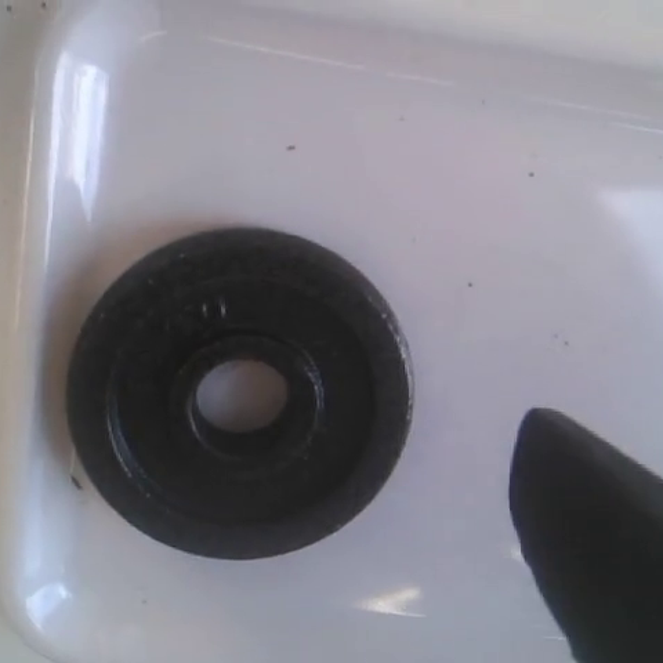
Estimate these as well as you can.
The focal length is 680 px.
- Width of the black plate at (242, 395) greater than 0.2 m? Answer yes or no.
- no
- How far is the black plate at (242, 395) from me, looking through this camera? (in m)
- That's 0.187 m.
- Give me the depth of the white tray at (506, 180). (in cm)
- The white tray at (506, 180) sits about 18.2 cm away.
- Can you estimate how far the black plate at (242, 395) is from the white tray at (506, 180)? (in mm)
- I'd say 91 mm.
